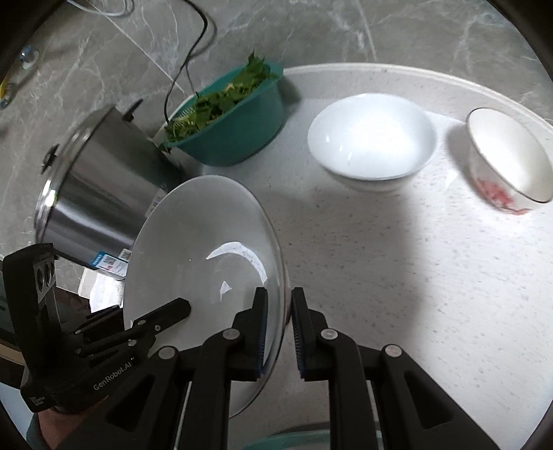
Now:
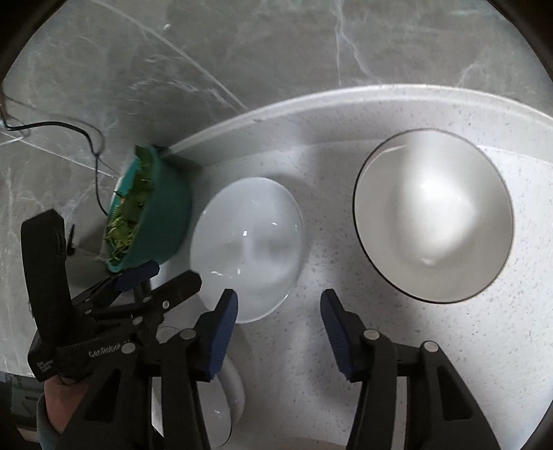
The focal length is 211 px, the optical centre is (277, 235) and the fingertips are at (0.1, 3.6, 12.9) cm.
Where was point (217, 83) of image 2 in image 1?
[367, 30]
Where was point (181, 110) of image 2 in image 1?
[318, 39]
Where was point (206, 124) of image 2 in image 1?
[332, 59]
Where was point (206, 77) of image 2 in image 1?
[362, 23]
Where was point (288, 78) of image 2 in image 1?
[419, 52]
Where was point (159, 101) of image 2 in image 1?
[305, 24]
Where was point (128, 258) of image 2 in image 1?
[193, 140]
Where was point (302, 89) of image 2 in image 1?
[425, 63]
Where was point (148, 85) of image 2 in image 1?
[307, 6]
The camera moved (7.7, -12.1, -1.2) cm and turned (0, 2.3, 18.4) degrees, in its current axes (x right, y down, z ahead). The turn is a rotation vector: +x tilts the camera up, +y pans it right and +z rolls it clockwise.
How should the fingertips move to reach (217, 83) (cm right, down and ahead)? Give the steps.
Same point in image 1: (367, 30)
Lens distortion: too large to triangulate
Depth ≈ 15.7 cm
Right of the camera ≈ -5.7 cm
Down from the camera ≈ -14.5 cm
From the fingertips = (right, down, depth) - fingertips = (-5.7, -14.5, 15.7) - (0.1, 3.6, 12.9) = (-5.8, -18.1, 2.8) cm
Would the fingertips close on that exact spot? no
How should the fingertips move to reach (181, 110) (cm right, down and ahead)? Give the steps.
Same point in image 1: (318, 39)
Lens distortion: too large to triangulate
Depth ≈ 20.0 cm
Right of the camera ≈ -11.4 cm
Down from the camera ≈ -14.8 cm
From the fingertips = (right, down, depth) - fingertips = (-11.4, -14.8, 20.0) - (0.1, 3.6, 12.9) = (-11.5, -18.4, 7.1) cm
Would the fingertips close on that exact spot? no
